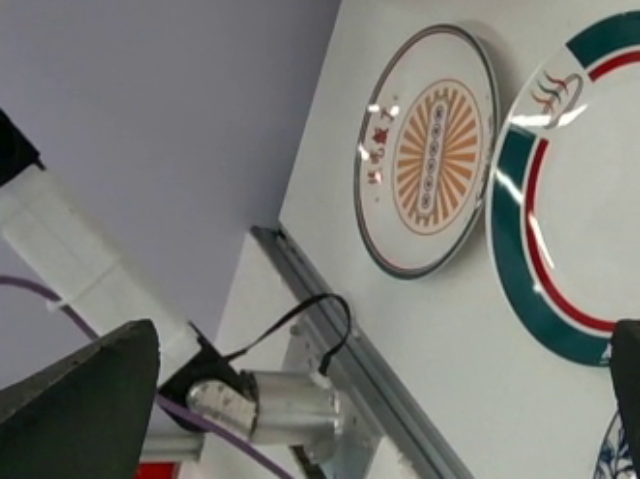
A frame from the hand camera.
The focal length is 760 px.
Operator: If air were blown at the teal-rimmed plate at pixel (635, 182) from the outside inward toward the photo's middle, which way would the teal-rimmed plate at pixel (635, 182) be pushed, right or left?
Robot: left
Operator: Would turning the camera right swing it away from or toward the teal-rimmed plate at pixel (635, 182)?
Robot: toward
